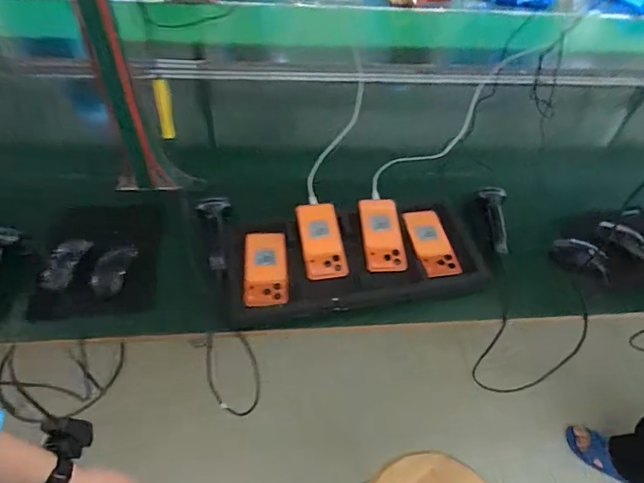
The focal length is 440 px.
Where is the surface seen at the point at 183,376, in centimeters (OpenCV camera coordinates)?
(-43.5, 42.3, 137.9)

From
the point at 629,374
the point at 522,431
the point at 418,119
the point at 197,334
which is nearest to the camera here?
the point at 197,334

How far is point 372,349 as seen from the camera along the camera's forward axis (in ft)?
4.787

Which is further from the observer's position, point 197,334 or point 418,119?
point 418,119

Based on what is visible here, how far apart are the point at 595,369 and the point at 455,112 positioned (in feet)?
3.008

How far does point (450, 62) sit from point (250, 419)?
1.299 meters

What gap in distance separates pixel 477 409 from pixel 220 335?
3.274 feet

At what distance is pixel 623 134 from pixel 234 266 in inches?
84.47

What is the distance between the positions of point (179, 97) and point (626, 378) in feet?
5.355

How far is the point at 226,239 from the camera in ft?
2.747

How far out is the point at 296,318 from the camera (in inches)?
30.06

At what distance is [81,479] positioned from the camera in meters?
0.547

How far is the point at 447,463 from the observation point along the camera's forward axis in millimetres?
911

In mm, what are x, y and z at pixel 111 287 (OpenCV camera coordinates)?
(-376, 83, 787)

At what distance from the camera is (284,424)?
56.77 inches

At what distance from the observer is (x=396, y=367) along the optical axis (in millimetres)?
1457

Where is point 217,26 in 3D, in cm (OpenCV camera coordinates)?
(-41.1, -85.0, 173.8)

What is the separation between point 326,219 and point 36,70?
3.326 feet

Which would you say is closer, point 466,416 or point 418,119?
point 466,416

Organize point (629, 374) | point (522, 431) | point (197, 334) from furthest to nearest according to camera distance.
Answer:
point (522, 431) > point (629, 374) > point (197, 334)

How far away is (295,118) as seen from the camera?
1.476m

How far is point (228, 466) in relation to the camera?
4.529ft
